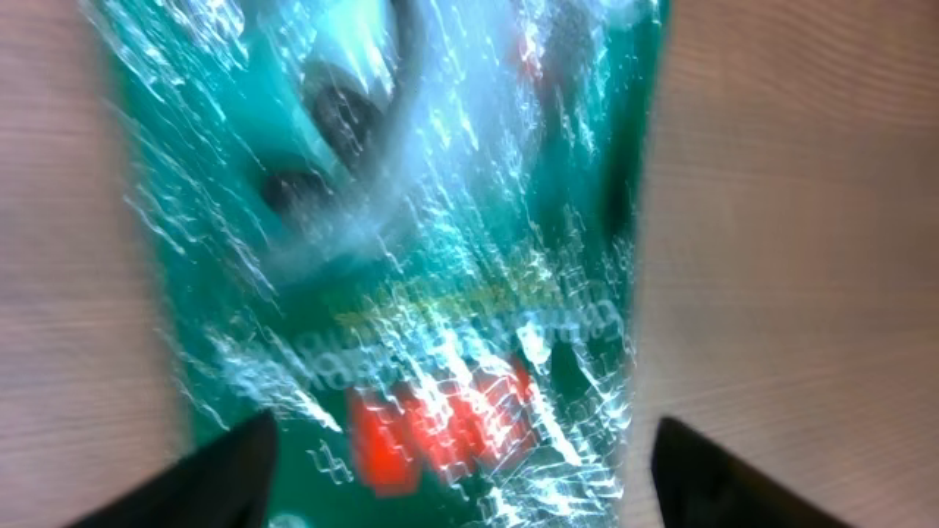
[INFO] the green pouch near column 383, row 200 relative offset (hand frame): left 2 cm; up 3 cm; forward 5 cm
